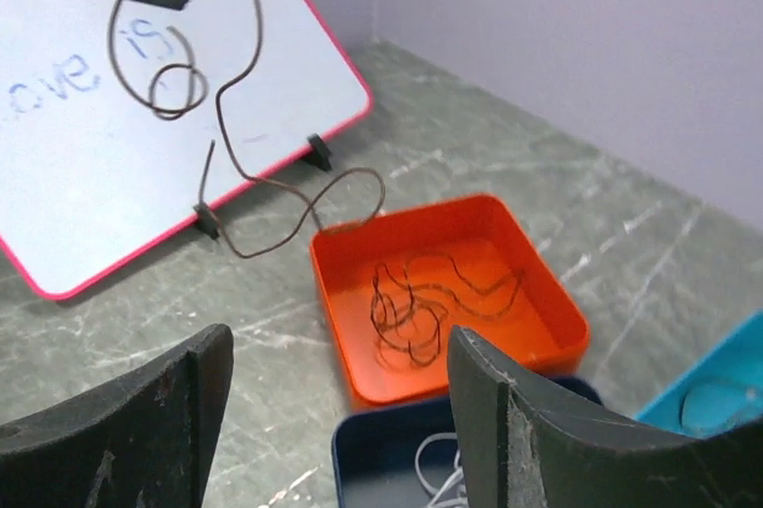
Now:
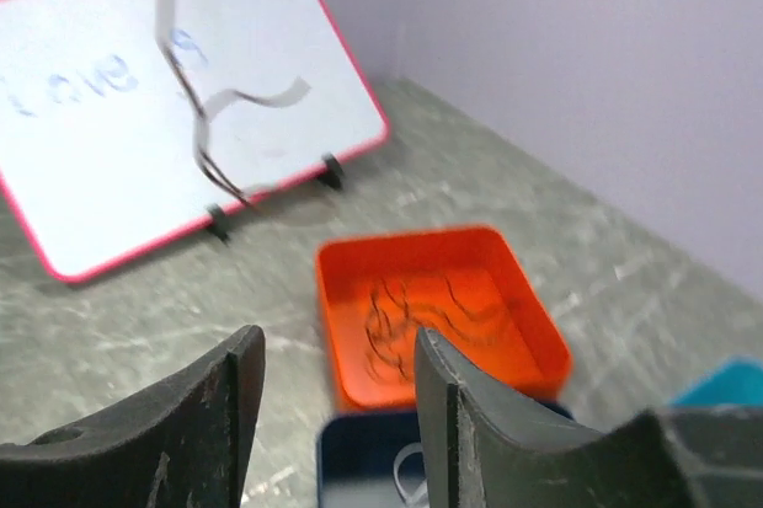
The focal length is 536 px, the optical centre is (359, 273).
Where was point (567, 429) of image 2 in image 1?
on the gripper
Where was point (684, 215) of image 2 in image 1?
[692, 159]
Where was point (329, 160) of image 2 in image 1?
[313, 140]
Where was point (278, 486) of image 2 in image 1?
[297, 491]
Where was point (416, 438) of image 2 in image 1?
[441, 431]
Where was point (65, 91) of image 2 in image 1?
[27, 99]
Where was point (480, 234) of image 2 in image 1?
[479, 202]
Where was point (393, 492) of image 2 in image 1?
[418, 487]
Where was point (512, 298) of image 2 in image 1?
[519, 267]
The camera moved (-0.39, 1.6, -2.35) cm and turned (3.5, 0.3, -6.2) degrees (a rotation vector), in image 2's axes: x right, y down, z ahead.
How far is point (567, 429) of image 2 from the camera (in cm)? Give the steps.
In image 1: it moves with the camera, so can't triangulate
Estimated depth ≈ 7.2 cm
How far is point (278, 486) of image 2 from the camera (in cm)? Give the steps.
In image 1: (297, 491)
Lens distortion: small
With the camera's turn undone = (297, 491) rotated by (-3.5, -0.3, 6.2) degrees = (267, 522)
Shift in y = 522 − 486 = 36 px
Pixels from centre = 522 − 273 = 249 px
Depth = (focal length × move down − pixels from centre × move ahead) / shift = (536 × 1.6 − 249 × (-2.35)) / 36 = (857.6 − (-585.15)) / 36 = 1442.75 / 36 = 40.1 cm
